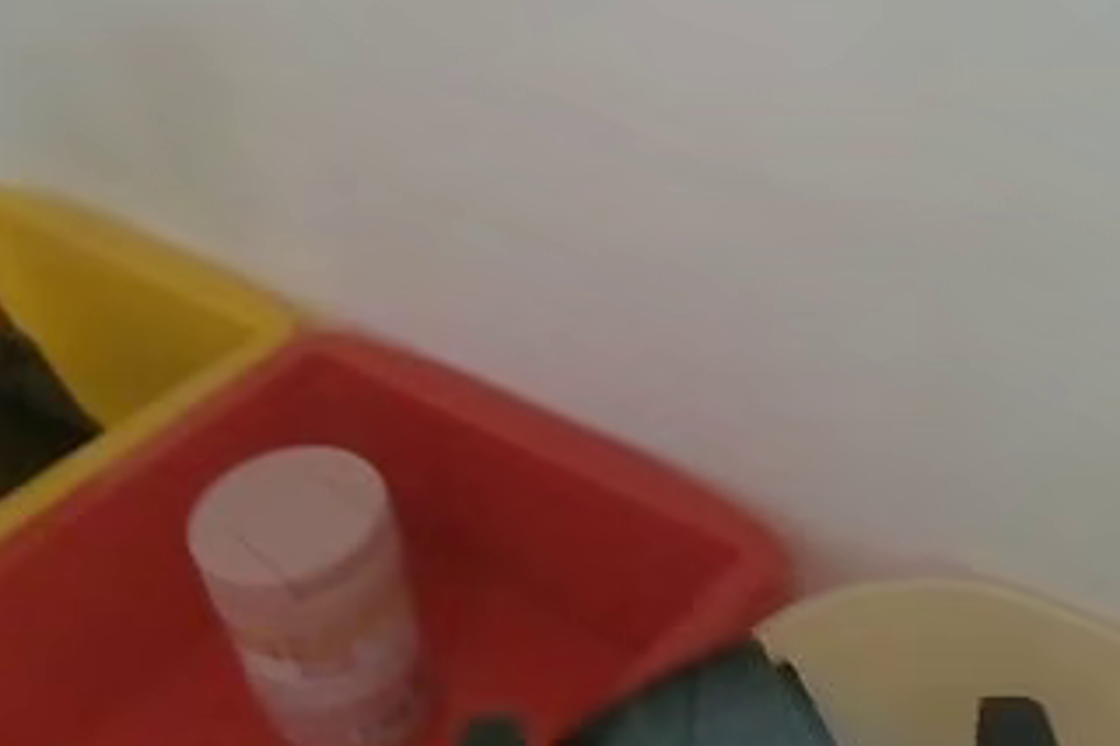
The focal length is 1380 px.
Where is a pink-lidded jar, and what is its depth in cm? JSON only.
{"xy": [292, 537], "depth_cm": 33.5}
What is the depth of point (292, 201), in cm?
41.4
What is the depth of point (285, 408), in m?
0.412
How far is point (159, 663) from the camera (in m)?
0.405
